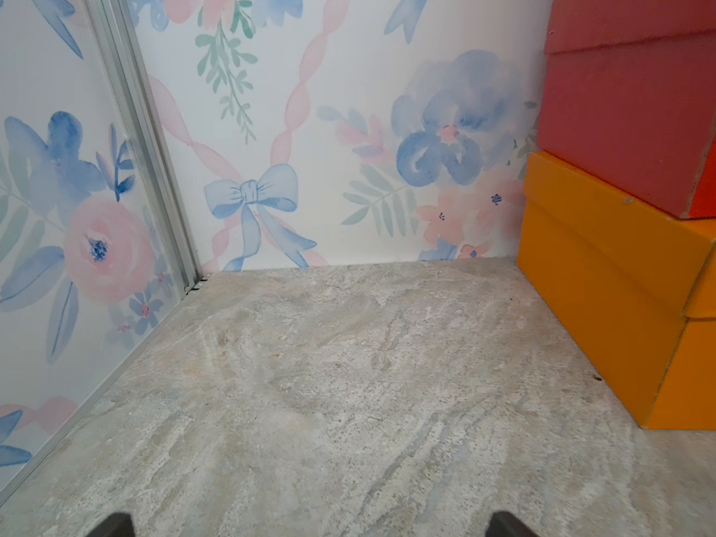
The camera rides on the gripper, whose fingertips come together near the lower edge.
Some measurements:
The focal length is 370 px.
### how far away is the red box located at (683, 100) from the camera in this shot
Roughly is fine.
approx. 186mm

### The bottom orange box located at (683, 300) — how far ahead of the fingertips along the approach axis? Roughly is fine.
approx. 111mm

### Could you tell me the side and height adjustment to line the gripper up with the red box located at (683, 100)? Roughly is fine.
right: 187mm and up: 95mm

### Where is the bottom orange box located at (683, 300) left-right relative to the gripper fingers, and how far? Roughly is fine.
right: 191mm

